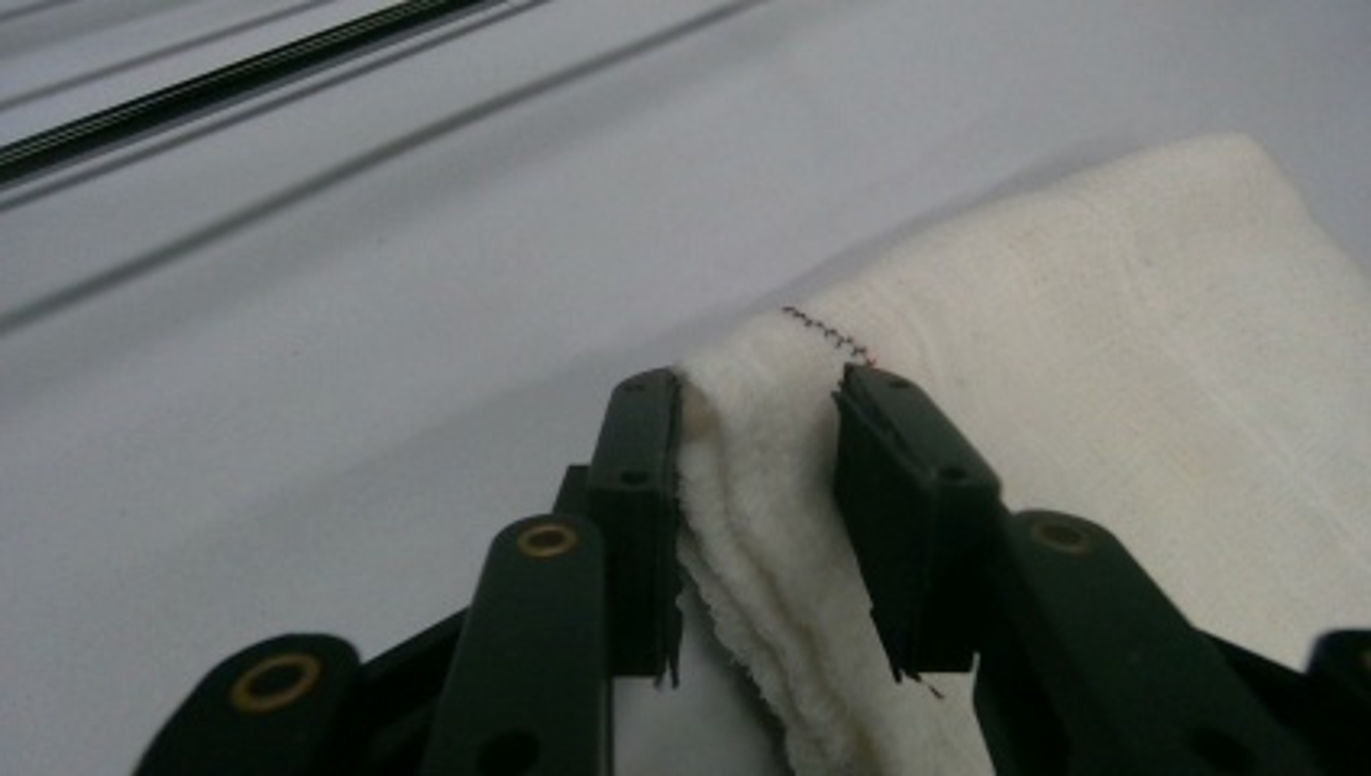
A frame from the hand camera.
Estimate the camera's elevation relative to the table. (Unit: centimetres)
11.0
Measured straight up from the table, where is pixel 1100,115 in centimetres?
0.0
